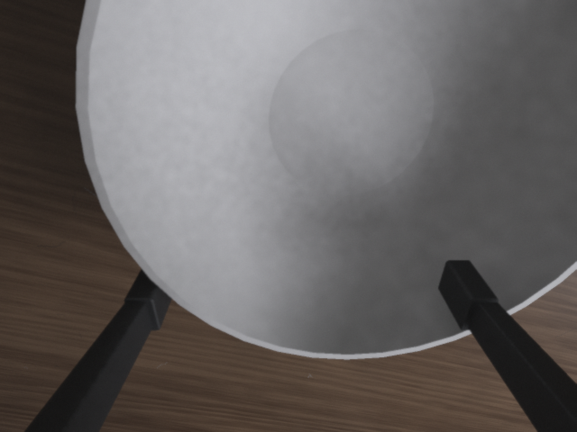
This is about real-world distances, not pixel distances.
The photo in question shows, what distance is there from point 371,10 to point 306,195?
78 millimetres

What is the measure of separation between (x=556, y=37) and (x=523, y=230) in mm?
70

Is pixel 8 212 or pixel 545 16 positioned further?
pixel 8 212

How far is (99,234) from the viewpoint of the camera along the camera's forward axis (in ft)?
0.58

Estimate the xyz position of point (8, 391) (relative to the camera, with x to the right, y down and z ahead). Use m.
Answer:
(-0.189, 0.118, 0.236)

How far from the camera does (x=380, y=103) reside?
0.475 feet

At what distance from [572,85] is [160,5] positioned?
13.5cm

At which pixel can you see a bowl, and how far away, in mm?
[334,158], 156 mm

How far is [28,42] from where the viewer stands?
0.13 meters

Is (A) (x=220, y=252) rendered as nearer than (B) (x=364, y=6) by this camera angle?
No

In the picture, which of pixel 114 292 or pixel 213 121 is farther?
pixel 114 292

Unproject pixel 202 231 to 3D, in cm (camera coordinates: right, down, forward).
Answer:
(-3.5, 0.6, 14.2)

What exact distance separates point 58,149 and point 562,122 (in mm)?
202

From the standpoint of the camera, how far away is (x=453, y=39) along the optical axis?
131 millimetres

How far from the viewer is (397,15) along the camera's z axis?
12.8 cm

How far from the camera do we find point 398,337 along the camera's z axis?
149 millimetres

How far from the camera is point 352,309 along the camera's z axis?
0.521ft

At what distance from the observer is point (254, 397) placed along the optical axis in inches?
9.84
